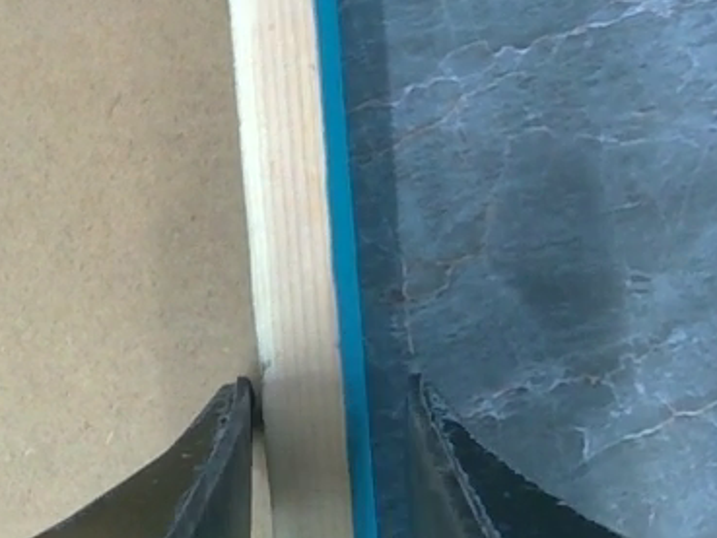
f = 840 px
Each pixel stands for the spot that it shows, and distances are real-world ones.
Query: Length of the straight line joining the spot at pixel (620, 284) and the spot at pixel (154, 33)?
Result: 9.8 centimetres.
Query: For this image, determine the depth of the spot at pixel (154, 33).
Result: 16.0 centimetres.
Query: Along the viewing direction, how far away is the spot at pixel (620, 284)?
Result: 15.0 centimetres.
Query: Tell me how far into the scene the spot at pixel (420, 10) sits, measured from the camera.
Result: 15.6 centimetres.
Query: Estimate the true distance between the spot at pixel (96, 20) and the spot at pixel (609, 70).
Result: 9.6 centimetres.
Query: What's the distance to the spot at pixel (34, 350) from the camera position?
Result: 16.6 centimetres.
